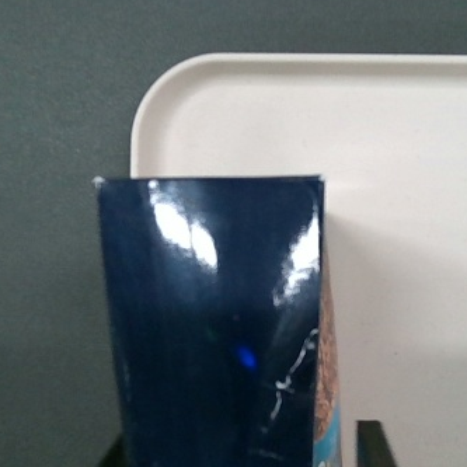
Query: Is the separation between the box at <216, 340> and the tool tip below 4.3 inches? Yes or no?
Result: yes
